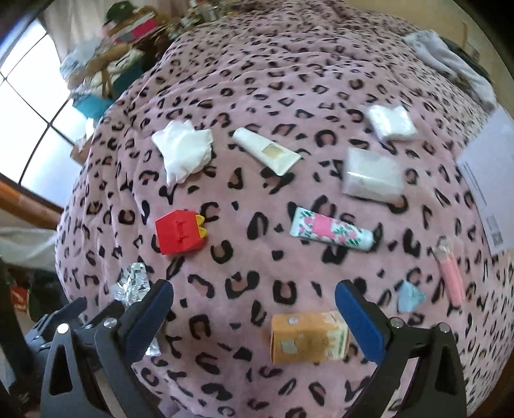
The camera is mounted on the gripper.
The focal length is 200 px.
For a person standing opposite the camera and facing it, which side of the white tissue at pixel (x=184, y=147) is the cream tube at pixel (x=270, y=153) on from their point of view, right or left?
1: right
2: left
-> 2
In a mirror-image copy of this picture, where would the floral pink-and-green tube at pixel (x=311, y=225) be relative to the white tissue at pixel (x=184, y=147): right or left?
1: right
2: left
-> 2
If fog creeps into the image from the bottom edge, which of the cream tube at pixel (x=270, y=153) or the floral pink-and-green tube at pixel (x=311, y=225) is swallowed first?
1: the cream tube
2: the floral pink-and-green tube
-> 2
